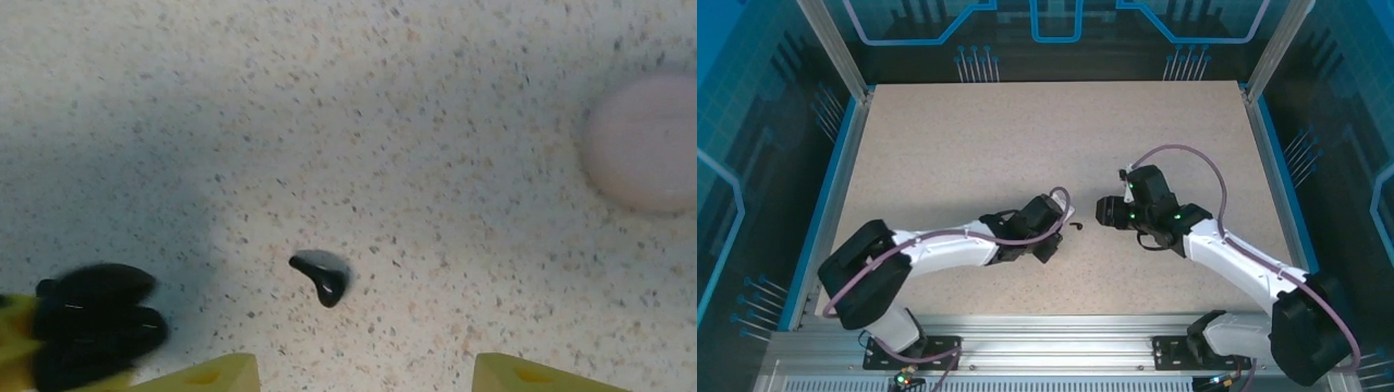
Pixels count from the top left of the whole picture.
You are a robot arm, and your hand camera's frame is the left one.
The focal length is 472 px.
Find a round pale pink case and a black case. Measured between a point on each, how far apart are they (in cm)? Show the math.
Round pale pink case: at (667, 141), depth ≈ 15.3 cm
Black case: at (331, 290), depth ≈ 20.8 cm
Offset across the image ≈ 12.8 cm
Depth offset = 20.8 - 15.3 = 5.5 cm
Distance = √(offset across the image² + depth offset²) = √(12.8² + 5.5²) = 13.9 cm
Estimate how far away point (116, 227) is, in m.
0.27
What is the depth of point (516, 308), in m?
0.18
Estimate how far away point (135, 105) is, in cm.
28.5
